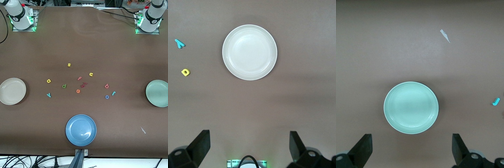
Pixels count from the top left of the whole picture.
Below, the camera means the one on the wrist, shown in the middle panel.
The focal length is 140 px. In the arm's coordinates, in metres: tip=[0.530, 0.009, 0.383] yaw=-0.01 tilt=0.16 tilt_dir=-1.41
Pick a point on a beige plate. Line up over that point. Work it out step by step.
Beige plate: pixel (249, 52)
Going straight down, the gripper lands at: (253, 73)
Error right in the image ≈ -0.012 m
Error up in the image ≈ 0.081 m
Image right, in the arm's axes = (cos(yaw), sin(yaw)) = (cos(-0.01), sin(-0.01)) = (1.000, -0.010)
Image up, in the arm's axes = (-sin(yaw), cos(yaw)) = (0.010, 1.000)
Move = error right × image right + error up × image up = -0.012 × (1.000, -0.010) + 0.081 × (0.010, 1.000) = (-0.011, 0.081) m
Goal = tip + move = (0.530, 0.009) + (-0.011, 0.081) = (0.519, 0.090) m
Length of the move = √((-0.011)² + 0.081²) = 0.082 m
Lined up already (within 0.02 m)? 0.082 ≥ 0.02, so no
